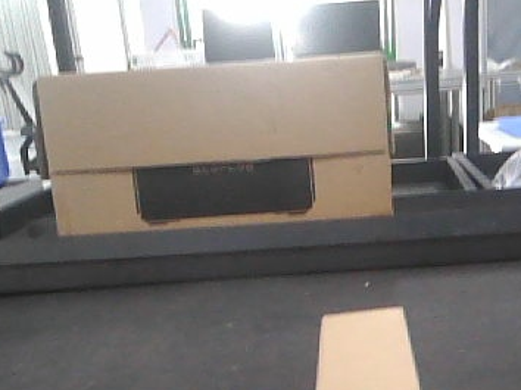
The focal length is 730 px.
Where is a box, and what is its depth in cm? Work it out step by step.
Pixel: (233, 142)
Edges: (46, 157), (387, 133)
Apparent span = √((387 - 46)² + (157 - 133)²) = 342 px
Physical span ≈ 46.0 cm
Distance = focal length × physical span / apparent span = 730 × 46.0 / 342 = 98.2 cm
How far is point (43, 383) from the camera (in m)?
0.75
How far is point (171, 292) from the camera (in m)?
0.99
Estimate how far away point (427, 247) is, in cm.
99.3
